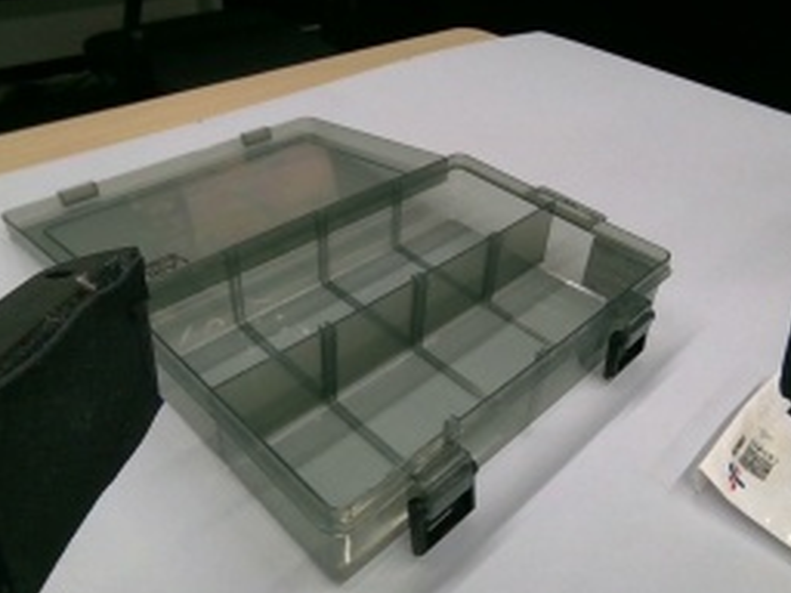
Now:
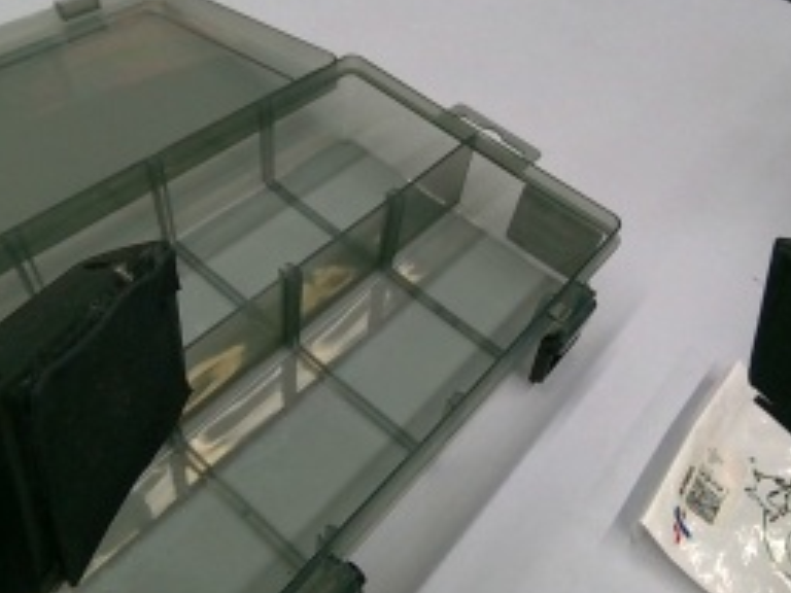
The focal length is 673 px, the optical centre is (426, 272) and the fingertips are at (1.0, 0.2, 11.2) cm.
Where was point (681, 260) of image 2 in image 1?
[732, 304]
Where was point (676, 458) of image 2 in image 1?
[729, 427]
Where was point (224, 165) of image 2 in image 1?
[362, 236]
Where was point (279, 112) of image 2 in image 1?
[406, 192]
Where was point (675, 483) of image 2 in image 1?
[728, 444]
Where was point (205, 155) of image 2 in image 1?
[351, 218]
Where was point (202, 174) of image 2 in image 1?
[348, 235]
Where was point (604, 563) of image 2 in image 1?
[672, 506]
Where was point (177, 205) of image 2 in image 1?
[332, 255]
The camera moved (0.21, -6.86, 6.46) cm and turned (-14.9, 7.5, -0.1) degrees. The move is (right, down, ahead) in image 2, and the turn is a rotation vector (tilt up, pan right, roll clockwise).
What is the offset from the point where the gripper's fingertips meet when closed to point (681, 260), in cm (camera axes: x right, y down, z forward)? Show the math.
Match in image 1: (732, 304)
Lens distortion: small
With the camera's turn undone = (732, 304) rotated by (14.9, -7.5, 0.1) degrees = (636, 130)
Parallax in y = 130 − 260 = -130 px
Pixels from centre = 130 − 272 = -142 px
Depth = (focal length × move down − pixels from centre × move ahead) ÷ parallax = (673 × (-6.86) − (-142) × 6.46) ÷ (-130) = (-4616.78 − (-917.32)) ÷ (-130) = -3699.46 ÷ (-130) = 28.5 cm
Right of the camera = (x − centre x) × depth ÷ focal length = (681 − 426) × 28.5 ÷ 673 = 10.8 cm
Down from the camera = (y − centre y) × depth ÷ focal length = (260 − 272) × 28.5 ÷ 673 = -0.5 cm
Offset = (right, down, depth) − fingertips = (10.8, -0.5, 28.5) − (1.0, 0.2, 11.2) = (9.8, -0.7, 17.3) cm
Would closing now pinch that exact spot? no
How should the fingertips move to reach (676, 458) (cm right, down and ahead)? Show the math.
Match in image 1: (729, 427)
Lens distortion: small
With the camera's turn undone = (729, 427) rotated by (14.9, -7.5, 0.1) degrees = (622, 246)
Parallax in y = 246 − 458 = -212 px
Pixels from centre = 246 − 272 = -26 px
Depth = (focal length × move down − pixels from centre × move ahead) ÷ parallax = (673 × (-6.86) − (-26) × 6.46) ÷ (-212) = (-4616.78 − (-167.96)) ÷ (-212) = -4448.82 ÷ (-212) = 21.0 cm
Right of the camera = (x − centre x) × depth ÷ focal length = (676 − 426) × 21.0 ÷ 673 = 7.8 cm
Down from the camera = (y − centre y) × depth ÷ focal length = (458 − 272) × 21.0 ÷ 673 = 5.8 cm
Offset = (right, down, depth) − fingertips = (7.8, 5.8, 21.0) − (1.0, 0.2, 11.2) = (6.8, 5.6, 9.8) cm
Would closing now pinch that exact spot? no
